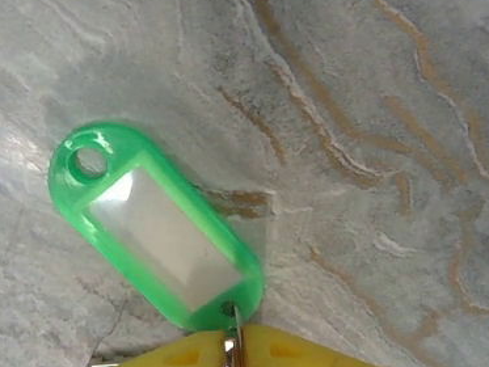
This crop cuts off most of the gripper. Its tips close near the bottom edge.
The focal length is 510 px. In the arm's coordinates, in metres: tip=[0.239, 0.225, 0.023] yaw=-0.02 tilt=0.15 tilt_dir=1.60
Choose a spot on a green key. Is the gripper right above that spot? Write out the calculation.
Green key: at (156, 227)
Spot straight below the gripper: (235, 321)
Offset right in the image ≈ -0.014 m
Offset up in the image ≈ 0.022 m
Image right, in the arm's axes = (cos(yaw), sin(yaw)) = (cos(-0.02), sin(-0.02)) = (1.000, -0.020)
Image up, in the arm's axes = (-sin(yaw), cos(yaw)) = (0.020, 1.000)
Move = offset right × image right + offset up × image up = -0.014 × (1.000, -0.020) + 0.022 × (0.020, 1.000) = (-0.014, 0.022) m
Goal = tip + move = (0.239, 0.225) + (-0.014, 0.022) = (0.225, 0.247) m
Distance to move = √((-0.014)² + 0.022²) = 0.026 m
Lined up (within 0.02 m)? 0.026 ≥ 0.02, so no
